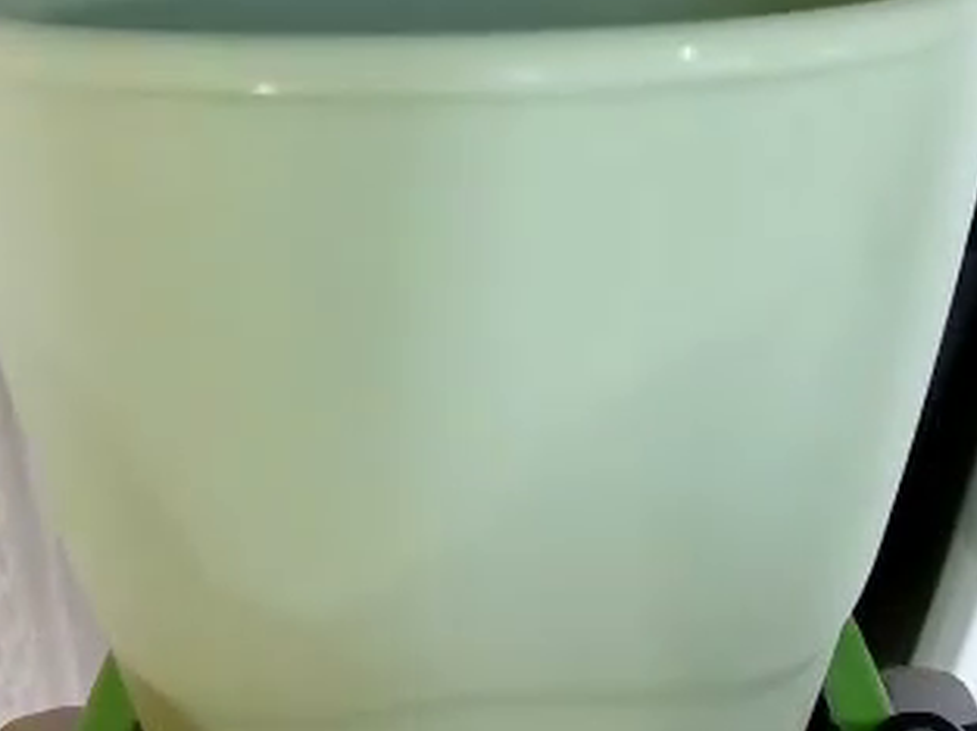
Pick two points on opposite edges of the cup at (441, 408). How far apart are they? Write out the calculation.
True size ≈ 6.7 cm
Edges: (20, 419), (922, 397)
Apparent size = sqrt((922 - 20)^2 + (419 - 397)^2) = 902 px
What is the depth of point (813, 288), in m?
0.063
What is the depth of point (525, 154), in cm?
5.5
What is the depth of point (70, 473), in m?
0.079
